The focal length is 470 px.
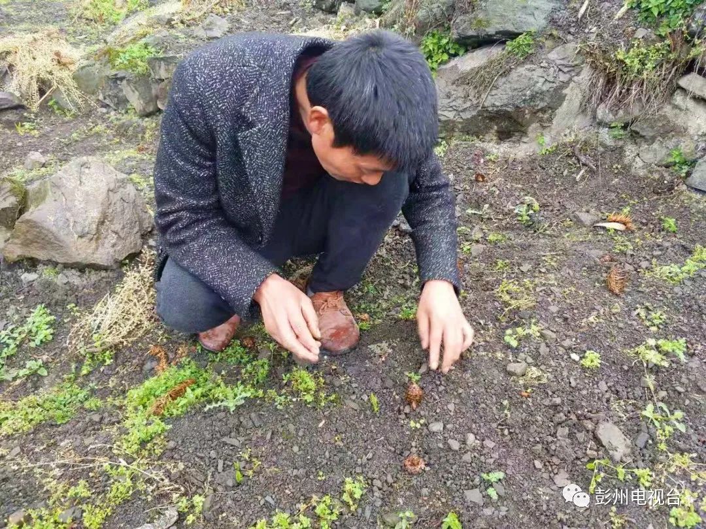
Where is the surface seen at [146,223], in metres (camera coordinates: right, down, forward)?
(-1.38, -0.28, 3.15)

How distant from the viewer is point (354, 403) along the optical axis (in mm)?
2193

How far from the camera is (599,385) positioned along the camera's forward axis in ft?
7.09

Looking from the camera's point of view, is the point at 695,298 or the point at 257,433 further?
the point at 695,298

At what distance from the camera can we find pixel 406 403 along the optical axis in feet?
7.13

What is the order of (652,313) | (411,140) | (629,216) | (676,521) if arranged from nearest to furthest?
(411,140), (676,521), (652,313), (629,216)

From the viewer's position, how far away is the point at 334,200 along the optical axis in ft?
7.22

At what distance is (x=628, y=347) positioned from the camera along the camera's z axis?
2293 millimetres

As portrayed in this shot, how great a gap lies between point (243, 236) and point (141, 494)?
1.14m

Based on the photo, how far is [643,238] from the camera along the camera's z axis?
9.56ft

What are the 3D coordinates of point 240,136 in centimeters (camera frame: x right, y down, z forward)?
(-40, -46, 168)

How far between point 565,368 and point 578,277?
2.24 ft

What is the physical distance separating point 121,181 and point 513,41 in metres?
3.10

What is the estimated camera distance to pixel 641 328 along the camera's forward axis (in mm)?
2375

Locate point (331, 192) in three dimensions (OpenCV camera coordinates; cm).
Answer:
(-10, -34, 221)

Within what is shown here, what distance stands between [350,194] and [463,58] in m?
2.51

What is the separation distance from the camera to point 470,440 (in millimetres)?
2033

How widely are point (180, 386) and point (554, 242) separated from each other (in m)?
2.35

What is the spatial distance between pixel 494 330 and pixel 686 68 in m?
2.37

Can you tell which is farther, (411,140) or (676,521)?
(676,521)

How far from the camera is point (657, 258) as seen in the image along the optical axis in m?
2.75

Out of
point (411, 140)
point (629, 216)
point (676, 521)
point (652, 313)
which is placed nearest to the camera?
point (411, 140)

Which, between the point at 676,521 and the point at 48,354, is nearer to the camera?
the point at 676,521
